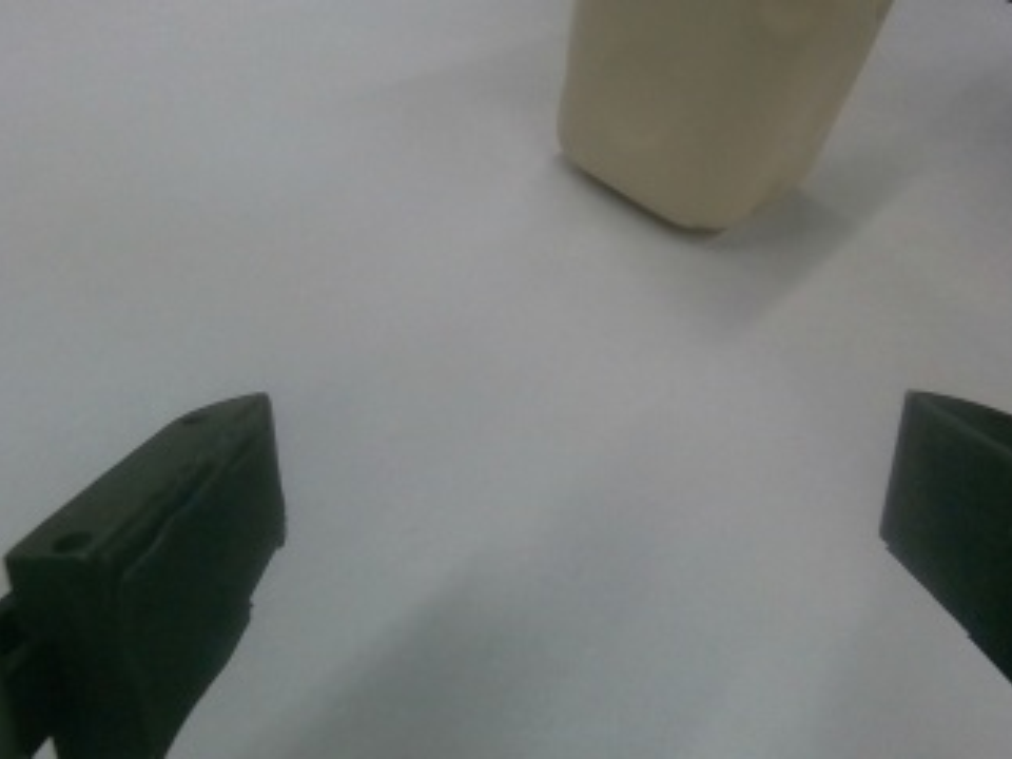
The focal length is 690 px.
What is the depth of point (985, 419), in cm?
8.2
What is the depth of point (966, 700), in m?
0.142
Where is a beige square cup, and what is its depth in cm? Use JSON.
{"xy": [709, 80], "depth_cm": 19.8}
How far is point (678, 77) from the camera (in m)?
0.204
